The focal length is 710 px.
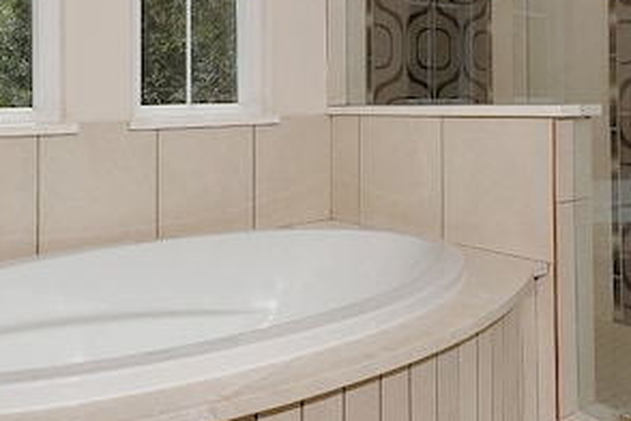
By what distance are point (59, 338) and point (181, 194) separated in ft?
1.99

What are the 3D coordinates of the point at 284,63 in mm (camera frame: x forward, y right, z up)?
(2581, -112, 547)

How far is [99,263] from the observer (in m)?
2.02

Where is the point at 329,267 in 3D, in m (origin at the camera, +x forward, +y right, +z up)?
(2.30, 0.05, -0.17)

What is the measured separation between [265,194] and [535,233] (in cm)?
103

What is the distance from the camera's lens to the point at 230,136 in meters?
2.47

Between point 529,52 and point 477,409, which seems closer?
point 477,409

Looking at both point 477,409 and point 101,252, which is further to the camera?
point 101,252

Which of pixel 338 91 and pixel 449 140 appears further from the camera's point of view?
pixel 338 91

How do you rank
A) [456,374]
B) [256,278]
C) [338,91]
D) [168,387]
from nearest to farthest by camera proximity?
[168,387], [456,374], [256,278], [338,91]

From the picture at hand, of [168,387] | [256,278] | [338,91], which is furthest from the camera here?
[338,91]

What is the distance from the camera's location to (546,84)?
2265 mm

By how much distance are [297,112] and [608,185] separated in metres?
1.16

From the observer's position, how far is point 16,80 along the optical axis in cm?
212

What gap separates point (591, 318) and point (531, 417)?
0.31 metres

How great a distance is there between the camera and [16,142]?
2045 millimetres

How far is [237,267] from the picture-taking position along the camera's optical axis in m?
2.24

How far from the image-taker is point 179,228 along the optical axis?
7.84ft

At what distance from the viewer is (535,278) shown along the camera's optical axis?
6.14ft

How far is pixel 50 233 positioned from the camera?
2.14 metres

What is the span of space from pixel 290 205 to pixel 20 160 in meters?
0.97

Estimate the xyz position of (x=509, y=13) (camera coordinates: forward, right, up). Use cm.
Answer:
(251, 72, 72)

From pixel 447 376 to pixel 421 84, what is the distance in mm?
1465
